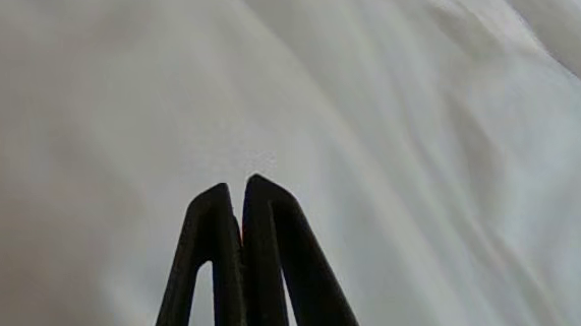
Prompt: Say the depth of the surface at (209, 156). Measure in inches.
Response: 8.1 inches.

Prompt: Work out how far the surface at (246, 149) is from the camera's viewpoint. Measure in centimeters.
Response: It's roughly 22.5 centimeters from the lens.

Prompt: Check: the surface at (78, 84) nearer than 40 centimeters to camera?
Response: Yes.

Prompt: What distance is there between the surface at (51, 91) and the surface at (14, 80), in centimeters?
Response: Around 1.0 centimeters.

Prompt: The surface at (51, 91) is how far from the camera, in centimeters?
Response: Roughly 17.3 centimeters.

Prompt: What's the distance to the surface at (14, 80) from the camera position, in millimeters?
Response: It's roughly 168 millimeters from the lens.

